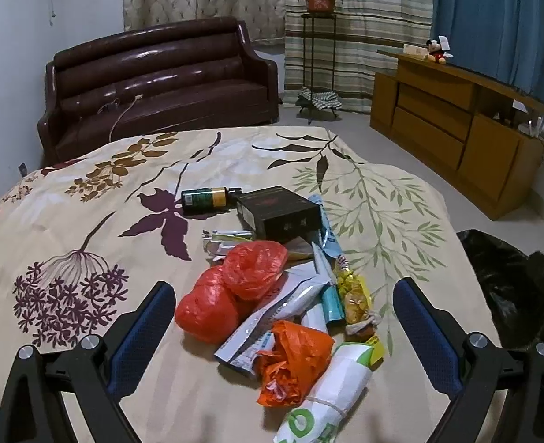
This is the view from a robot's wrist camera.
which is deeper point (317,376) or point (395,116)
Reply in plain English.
Comparing how far point (317,376) and point (395,116) are from the camera, the farther is point (395,116).
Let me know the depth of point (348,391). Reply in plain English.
Point (348,391) is at a depth of 0.13 meters.
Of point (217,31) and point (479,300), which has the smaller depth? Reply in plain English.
Between point (217,31) and point (479,300), the lens is nearest to point (479,300).
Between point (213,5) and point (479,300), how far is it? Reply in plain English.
Point (479,300) and point (213,5) sit about 2.82 meters from each other.
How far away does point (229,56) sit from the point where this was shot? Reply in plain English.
Measured from the camera, point (229,56) is 2.19 meters away.
